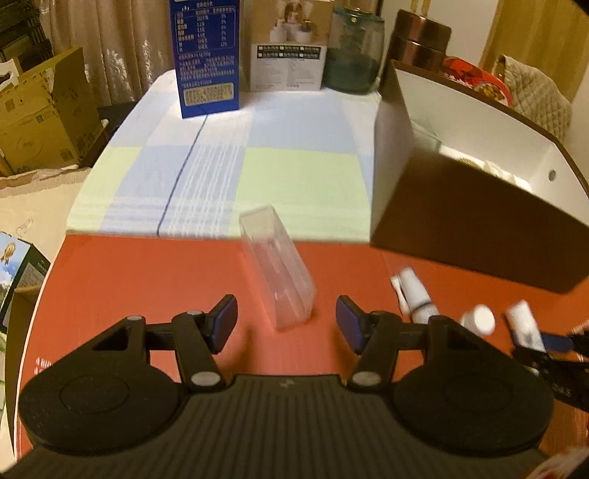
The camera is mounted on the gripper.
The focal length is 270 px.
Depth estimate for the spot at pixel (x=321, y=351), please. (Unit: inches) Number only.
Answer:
7.9
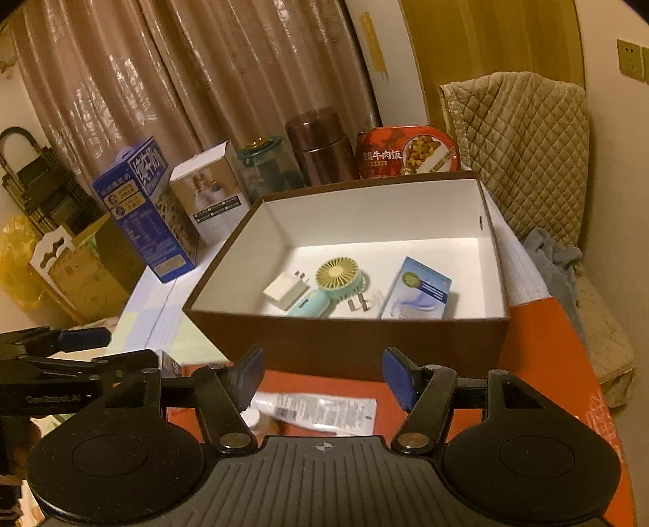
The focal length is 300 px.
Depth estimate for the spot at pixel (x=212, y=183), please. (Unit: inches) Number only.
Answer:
22.2
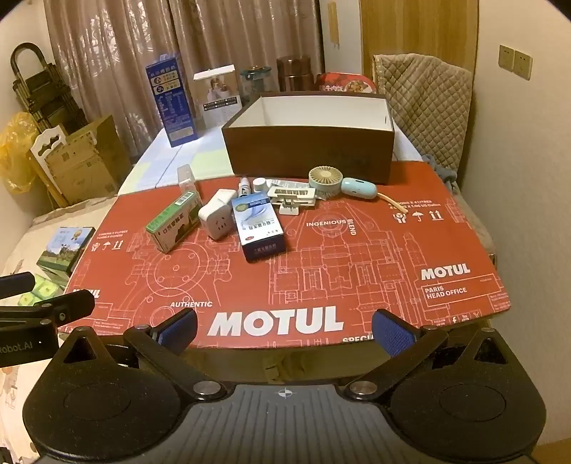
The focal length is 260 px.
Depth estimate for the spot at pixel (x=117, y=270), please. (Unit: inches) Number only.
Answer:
16.9
